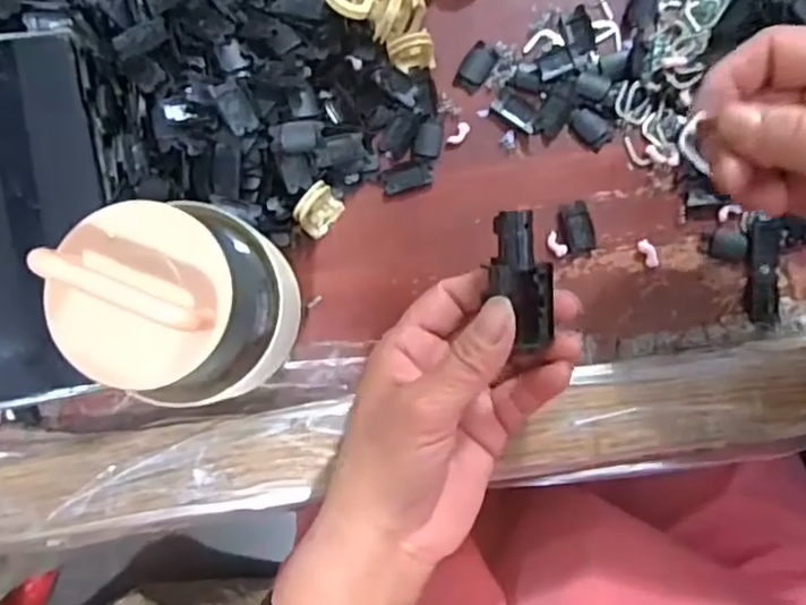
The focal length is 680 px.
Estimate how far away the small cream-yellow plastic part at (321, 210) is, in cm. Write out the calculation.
Edges: (331, 188), (300, 227)
Physical size ≈ 2.3 cm
Size in the image = √((331 - 300)² + (227 - 188)²) = 50 px
Depth = focal length · physical size / size in the image = 680 · 2.3 / 50 = 31.3 cm
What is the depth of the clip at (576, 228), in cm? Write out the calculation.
Edges: (569, 203), (582, 254)
Physical size ≈ 2.5 cm
Size in the image = √((582 - 569)² + (254 - 203)²) = 53 px
Depth = focal length · physical size / size in the image = 680 · 2.5 / 53 = 32.1 cm
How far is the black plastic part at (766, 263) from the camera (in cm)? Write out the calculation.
Edges: (765, 217), (762, 324)
Physical size ≈ 5.0 cm
Size in the image = √((765 - 762)² + (324 - 217)²) = 107 px
Depth = focal length · physical size / size in the image = 680 · 5.0 / 107 = 31.8 cm
